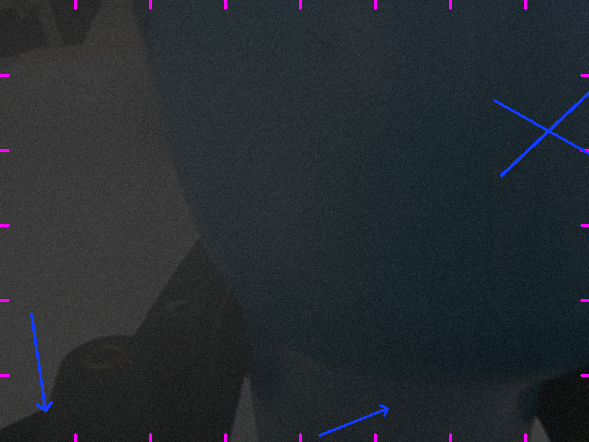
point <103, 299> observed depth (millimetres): 294
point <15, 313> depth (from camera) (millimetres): 288
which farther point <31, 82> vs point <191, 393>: point <31, 82>
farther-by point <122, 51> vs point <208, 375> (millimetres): 487
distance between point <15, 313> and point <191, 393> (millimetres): 257
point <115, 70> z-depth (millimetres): 520
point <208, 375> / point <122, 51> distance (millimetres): 552
